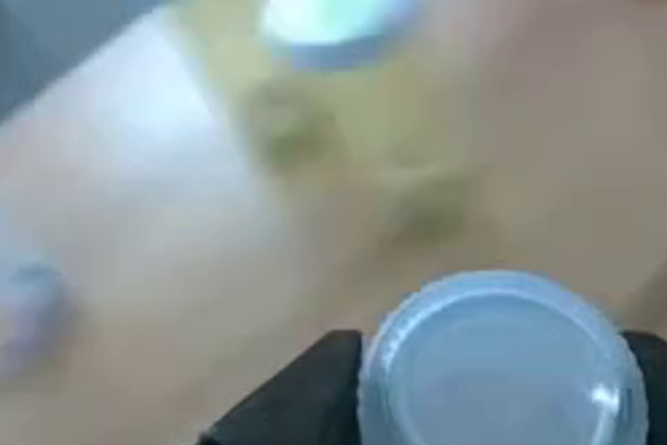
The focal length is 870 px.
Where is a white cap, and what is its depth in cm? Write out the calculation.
Position in the image: (346, 6)
Endpoints: (263, 13), (416, 13)
Size in pixels = 416 − 263 = 153 px
Physical size ≈ 2.9 cm
Depth = focal length × physical size / size in pixels = 870 × 2.9 / 153 = 16.5 cm
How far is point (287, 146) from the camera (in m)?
0.228
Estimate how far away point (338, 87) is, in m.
0.168
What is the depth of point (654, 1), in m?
0.228
